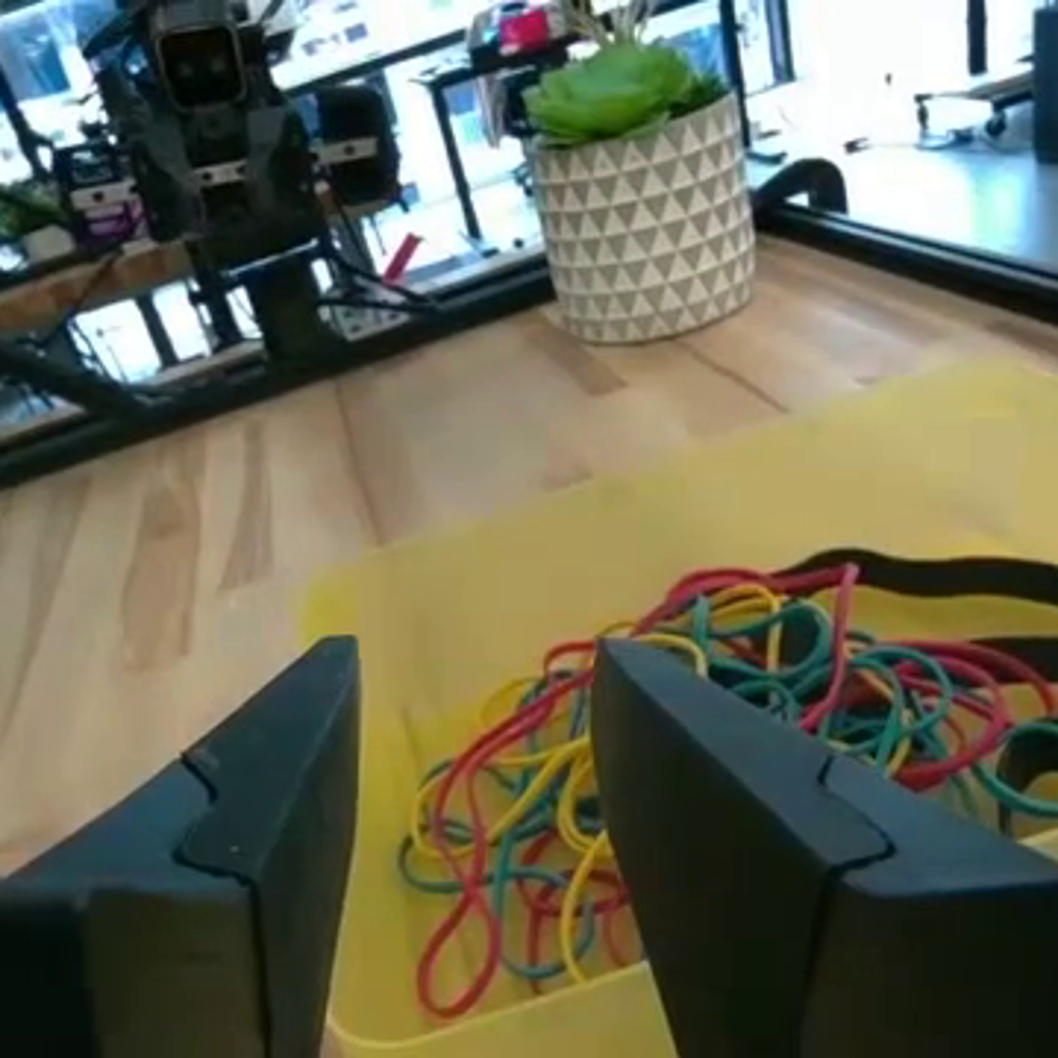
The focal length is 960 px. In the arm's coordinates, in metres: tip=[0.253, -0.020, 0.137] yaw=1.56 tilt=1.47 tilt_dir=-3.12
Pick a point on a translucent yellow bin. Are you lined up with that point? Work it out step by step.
Translucent yellow bin: pixel (977, 459)
Where the gripper would land if lowered straight down: below the picture
Gap right in the picture ≈ 0.162 m
Gap up in the picture ≈ 0.224 m
Picture right, in the arm's axes = (cos(yaw), sin(yaw)) = (cos(1.56), sin(1.56)) = (0.011, 1.000)
Picture up, in the arm's axes = (-sin(yaw), cos(yaw)) = (-1.000, 0.011)
Move = gap right · picture right + gap up · picture up = 0.162 · (0.011, 1.000) + 0.224 · (-1.000, 0.011) = (-0.222, 0.164) m
Goal = tip + move = (0.253, -0.020) + (-0.222, 0.164) = (0.031, 0.144) m
Length of the move = √((-0.222)² + 0.164²) = 0.276 m
Lined up (within 0.02 m)? 0.276 ≥ 0.02, so no
